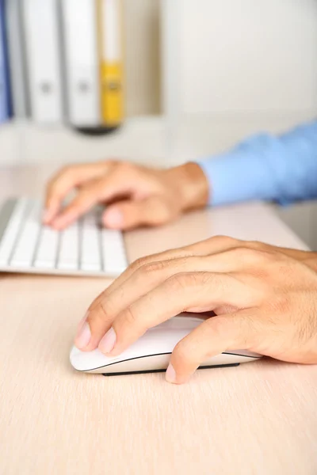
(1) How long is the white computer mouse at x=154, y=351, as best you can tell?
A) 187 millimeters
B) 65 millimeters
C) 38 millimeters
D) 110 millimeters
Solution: D
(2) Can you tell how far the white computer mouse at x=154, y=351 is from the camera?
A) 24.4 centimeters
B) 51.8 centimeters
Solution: B
